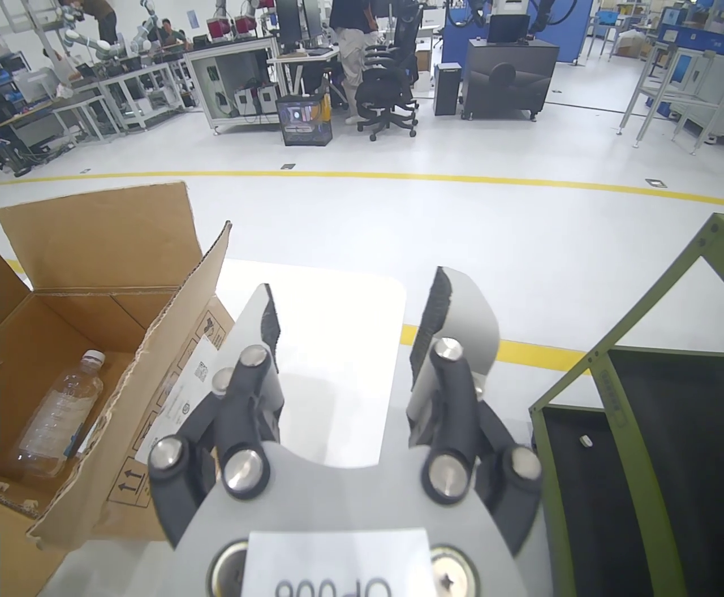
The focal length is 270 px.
The distance between the lens and pixel <287, 299> is 0.5m.
From the viewpoint of this photo, pixel <535, 364> is 1.0m away.
The camera sees pixel <431, 116> at a depth of 3.1m.
The distance from pixel <142, 39> to pixel <287, 299> is 5.8m.
The estimated depth of pixel <138, 63> from the camera is 3.7m.
Pixel <142, 39> sits 3.7m from the camera.
